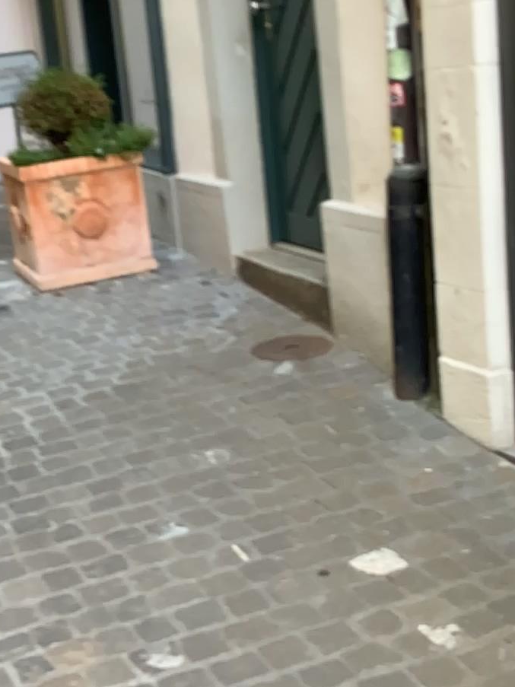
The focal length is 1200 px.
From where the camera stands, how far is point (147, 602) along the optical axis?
2.65 metres

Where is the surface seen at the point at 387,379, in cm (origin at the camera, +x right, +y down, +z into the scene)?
(40, 11, 378)

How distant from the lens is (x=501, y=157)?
305 cm

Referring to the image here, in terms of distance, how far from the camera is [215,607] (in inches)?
103

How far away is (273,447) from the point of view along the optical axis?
341 centimetres

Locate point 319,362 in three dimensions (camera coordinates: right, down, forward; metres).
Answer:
(0.20, 0.06, 4.00)

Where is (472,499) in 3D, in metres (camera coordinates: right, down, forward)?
(0.53, 0.39, 3.02)

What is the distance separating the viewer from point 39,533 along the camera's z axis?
2.99 metres

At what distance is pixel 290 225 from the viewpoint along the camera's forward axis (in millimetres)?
4899

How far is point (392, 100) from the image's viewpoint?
11.6ft

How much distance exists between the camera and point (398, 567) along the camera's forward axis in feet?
8.93

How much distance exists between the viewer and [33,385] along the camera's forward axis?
4.03 meters
